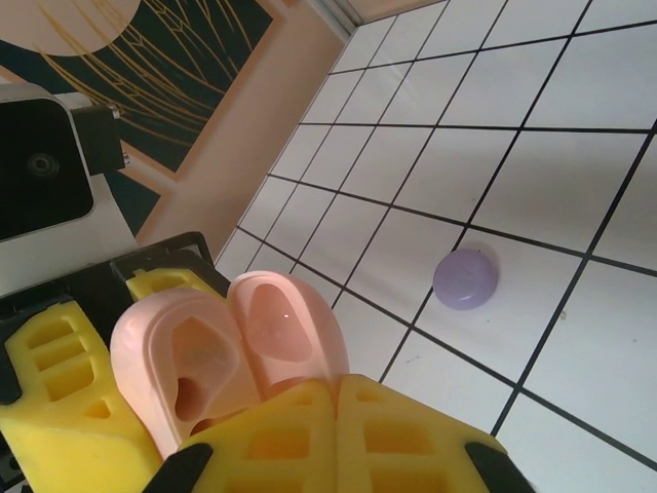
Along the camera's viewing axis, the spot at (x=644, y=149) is 0.278 m out.
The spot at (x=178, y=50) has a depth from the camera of 0.617 m.
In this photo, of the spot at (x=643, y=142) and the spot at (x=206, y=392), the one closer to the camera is the spot at (x=206, y=392).
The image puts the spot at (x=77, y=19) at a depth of 0.543 m.
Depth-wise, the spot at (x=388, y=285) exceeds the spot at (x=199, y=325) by 0.300 m.
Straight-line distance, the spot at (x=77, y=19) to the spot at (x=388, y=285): 0.549 m.
